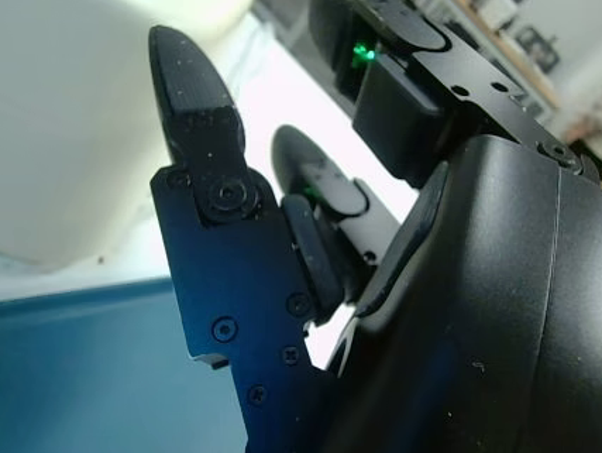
Along the camera's viewing axis, the spot at pixel (262, 353) is 75 millimetres out.
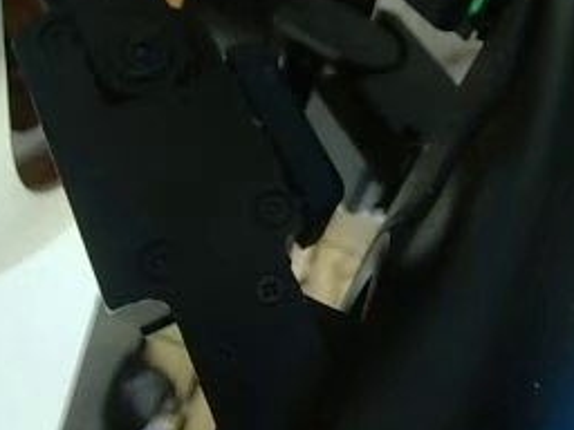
Along the camera's viewing axis, the spot at pixel (169, 229) is 75 millimetres out.
